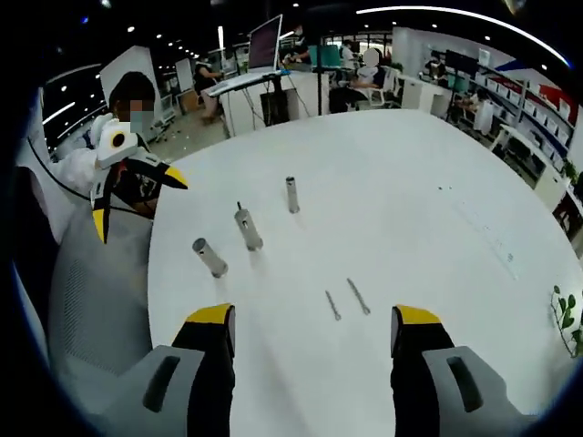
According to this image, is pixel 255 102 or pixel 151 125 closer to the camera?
pixel 255 102

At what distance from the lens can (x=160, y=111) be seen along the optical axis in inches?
105.19

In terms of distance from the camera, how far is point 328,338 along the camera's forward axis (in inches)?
7.28

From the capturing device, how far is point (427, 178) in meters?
0.359

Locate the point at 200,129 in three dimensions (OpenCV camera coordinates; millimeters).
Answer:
(-1846, -1696, 2848)

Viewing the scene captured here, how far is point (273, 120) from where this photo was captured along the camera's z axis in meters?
2.195

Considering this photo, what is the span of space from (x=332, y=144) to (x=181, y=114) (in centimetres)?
502.9

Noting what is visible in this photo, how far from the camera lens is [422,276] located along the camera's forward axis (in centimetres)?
22.1

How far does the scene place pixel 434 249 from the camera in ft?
0.804

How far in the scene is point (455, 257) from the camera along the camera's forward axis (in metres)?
0.231

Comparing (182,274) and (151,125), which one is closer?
(182,274)

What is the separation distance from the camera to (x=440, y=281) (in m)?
0.211

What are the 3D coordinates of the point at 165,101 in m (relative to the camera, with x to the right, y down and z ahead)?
(-2.915, -2.584, 2.694)

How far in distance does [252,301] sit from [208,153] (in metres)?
0.465

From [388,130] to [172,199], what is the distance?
2.097 ft

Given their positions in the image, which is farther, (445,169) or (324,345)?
(445,169)

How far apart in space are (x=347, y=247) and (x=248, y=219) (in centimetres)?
13.7

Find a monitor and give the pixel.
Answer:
(265, 43)
